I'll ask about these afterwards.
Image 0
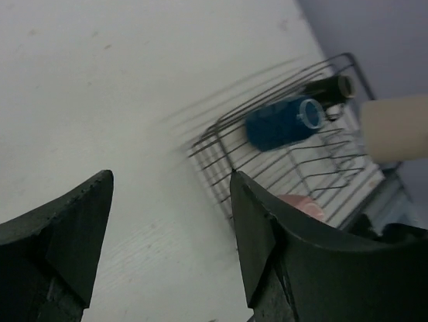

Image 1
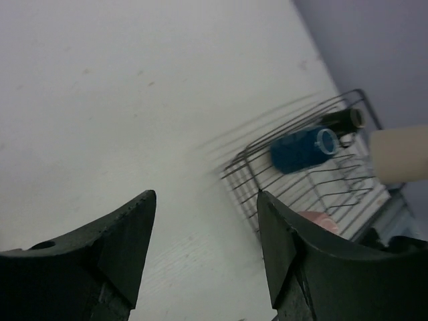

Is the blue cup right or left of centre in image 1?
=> Right.
